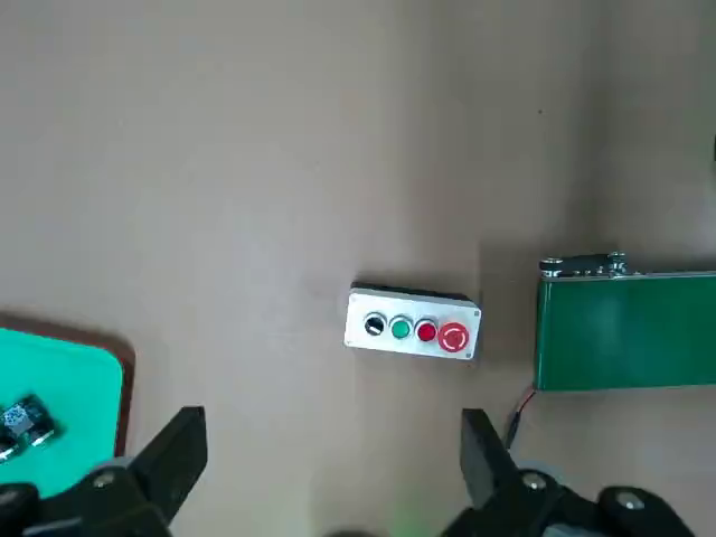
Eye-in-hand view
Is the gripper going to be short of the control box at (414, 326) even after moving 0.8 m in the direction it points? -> no
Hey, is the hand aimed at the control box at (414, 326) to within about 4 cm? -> no
